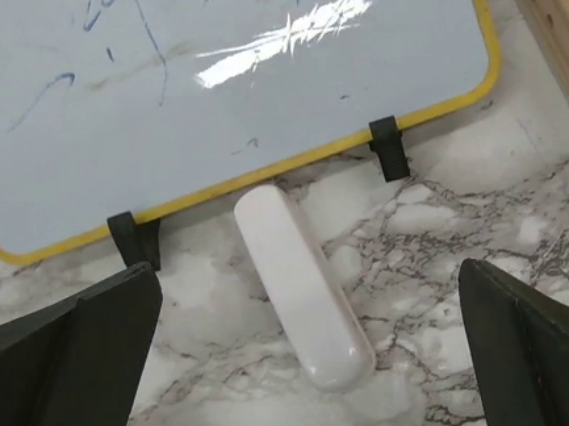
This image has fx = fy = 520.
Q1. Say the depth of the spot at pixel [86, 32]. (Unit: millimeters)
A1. 269mm

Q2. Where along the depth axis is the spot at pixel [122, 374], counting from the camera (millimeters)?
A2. 125mm

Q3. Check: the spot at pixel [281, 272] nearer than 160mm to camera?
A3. No

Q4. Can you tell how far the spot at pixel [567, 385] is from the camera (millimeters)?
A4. 80mm

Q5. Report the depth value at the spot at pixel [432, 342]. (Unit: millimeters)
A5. 245mm

